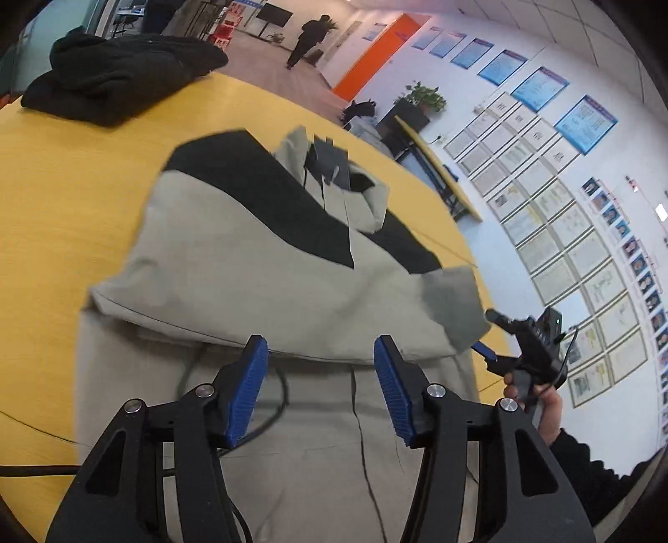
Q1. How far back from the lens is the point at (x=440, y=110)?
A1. ~226.3cm.

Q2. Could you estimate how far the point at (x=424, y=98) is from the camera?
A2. ~219.8cm.

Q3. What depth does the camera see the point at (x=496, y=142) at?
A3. ~169.8cm.

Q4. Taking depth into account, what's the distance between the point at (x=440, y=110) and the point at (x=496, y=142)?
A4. ~92.1cm.

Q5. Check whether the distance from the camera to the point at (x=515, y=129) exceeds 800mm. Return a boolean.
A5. True

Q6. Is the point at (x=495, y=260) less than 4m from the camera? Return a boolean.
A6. True

